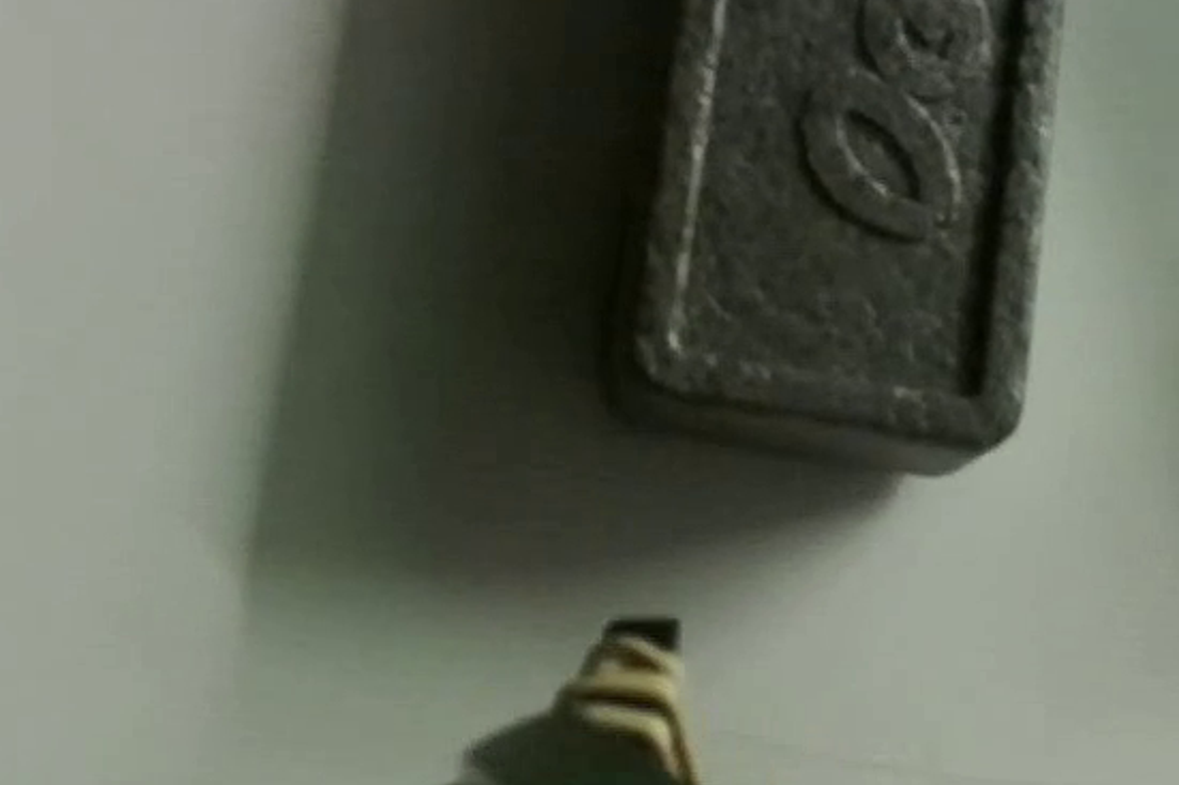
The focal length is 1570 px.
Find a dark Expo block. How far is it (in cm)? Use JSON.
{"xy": [846, 84], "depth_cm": 19.5}
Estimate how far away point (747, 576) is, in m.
0.214
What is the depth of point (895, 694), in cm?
21.6
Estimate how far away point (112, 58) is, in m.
0.207
